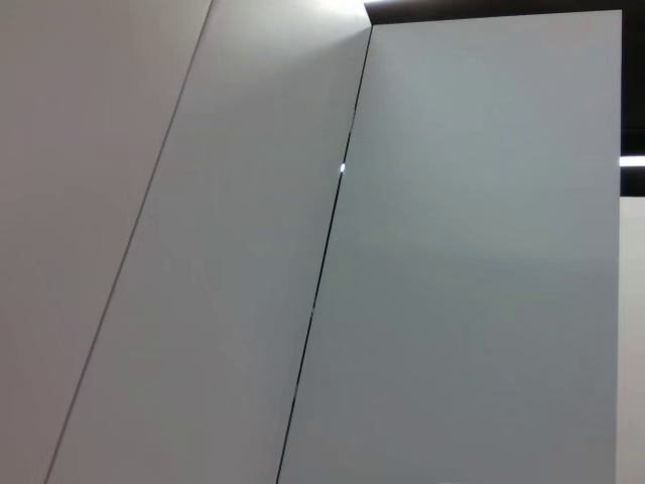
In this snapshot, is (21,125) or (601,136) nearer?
(21,125)

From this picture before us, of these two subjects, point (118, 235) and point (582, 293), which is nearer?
point (118, 235)

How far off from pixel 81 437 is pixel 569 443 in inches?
21.41

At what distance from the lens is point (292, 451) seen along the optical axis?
32.41 inches

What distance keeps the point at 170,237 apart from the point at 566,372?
1.668 feet

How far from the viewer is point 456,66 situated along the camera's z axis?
1031 mm

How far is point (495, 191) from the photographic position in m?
0.91

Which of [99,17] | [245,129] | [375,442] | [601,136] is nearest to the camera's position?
[99,17]

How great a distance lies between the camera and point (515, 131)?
0.94 meters

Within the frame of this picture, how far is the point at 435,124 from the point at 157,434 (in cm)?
66.0

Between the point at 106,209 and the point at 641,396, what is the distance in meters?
2.39

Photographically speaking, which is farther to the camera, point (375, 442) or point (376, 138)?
point (376, 138)

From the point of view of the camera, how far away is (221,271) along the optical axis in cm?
65.7

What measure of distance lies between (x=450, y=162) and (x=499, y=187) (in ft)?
0.29

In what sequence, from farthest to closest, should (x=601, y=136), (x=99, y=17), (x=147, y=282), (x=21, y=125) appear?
1. (x=601, y=136)
2. (x=147, y=282)
3. (x=99, y=17)
4. (x=21, y=125)

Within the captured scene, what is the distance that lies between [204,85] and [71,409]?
32.6 centimetres

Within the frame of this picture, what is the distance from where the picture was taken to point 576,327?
0.78m

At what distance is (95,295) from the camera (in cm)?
47.9

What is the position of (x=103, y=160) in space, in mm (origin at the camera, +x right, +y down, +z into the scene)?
(-165, -65, 481)

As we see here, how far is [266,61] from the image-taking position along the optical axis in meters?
0.73

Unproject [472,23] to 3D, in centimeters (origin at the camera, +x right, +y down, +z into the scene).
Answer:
(26.7, -37.7, 105.6)

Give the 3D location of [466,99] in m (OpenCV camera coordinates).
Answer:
(0.242, -0.235, 0.995)

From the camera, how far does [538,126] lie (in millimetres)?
929
